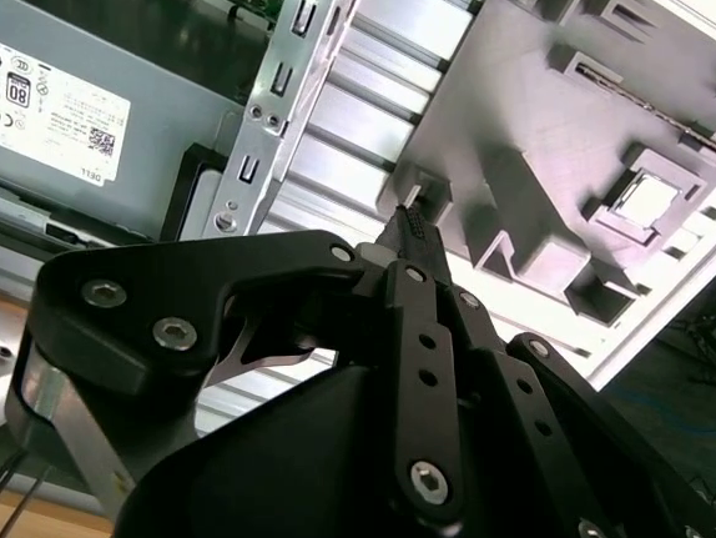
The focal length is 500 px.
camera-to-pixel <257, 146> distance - 19.2 centimeters.
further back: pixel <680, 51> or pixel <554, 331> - Pixel <554, 331>.
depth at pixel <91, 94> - 19.9 centimeters.
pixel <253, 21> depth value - 31.7 centimeters.
